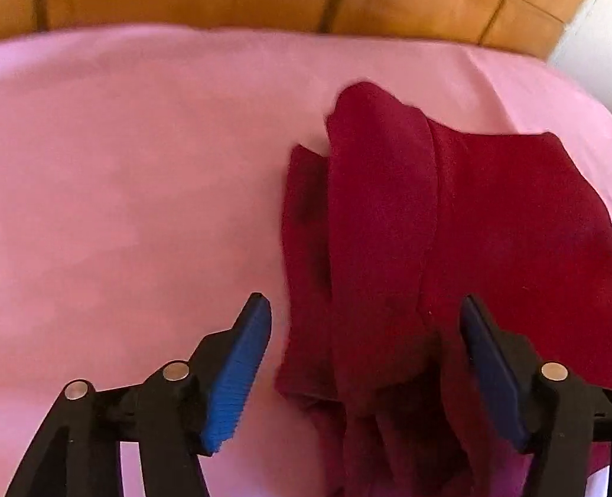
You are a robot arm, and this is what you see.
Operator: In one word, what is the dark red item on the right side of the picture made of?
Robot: Fabric
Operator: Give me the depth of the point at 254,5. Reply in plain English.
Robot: Somewhere near 380 millimetres.
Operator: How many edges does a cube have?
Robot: Twelve edges
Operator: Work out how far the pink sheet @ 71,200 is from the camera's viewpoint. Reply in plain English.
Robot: I'd say 188 millimetres.
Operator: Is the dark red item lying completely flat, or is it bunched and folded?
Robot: It is bunched and folded.
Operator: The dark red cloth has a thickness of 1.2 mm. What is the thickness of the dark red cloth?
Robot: The dark red cloth is 1.2 mm thick.
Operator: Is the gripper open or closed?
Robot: The gripper is open.
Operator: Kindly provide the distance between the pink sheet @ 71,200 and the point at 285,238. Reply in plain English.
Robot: Somewhere around 136 millimetres.
